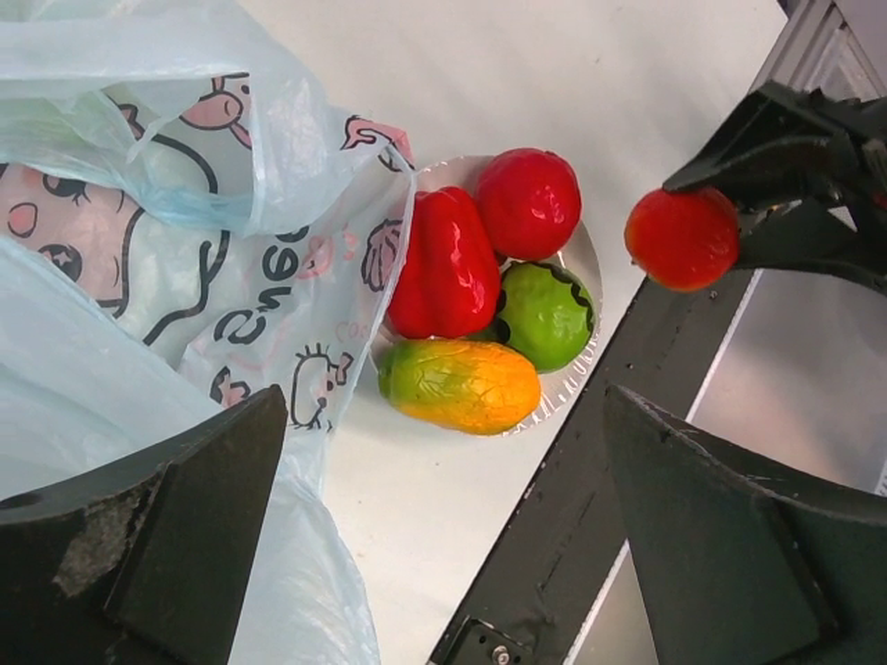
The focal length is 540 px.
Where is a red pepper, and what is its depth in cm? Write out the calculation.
Position in the image: (448, 290)
Edges: (435, 336), (469, 196)
Apparent size = √((469 − 435)² + (336 − 196)²) = 144 px
True size ≈ 9.1 cm
Distance = focal length × true size / apparent size = 540 × 9.1 / 144 = 34.1 cm
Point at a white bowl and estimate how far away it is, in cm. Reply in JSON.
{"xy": [460, 172], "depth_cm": 39.0}
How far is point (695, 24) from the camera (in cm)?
56.7
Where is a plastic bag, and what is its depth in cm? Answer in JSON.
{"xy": [183, 172], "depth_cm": 34.3}
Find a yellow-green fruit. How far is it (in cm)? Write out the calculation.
Position in the image: (466, 387)
Edges: (378, 379), (541, 393)
Apparent size = √((541 − 378)² + (393 − 379)²) = 164 px
True size ≈ 10.8 cm
Distance = focal length × true size / apparent size = 540 × 10.8 / 164 = 35.6 cm
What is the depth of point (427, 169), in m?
0.38
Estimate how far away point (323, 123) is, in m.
0.28
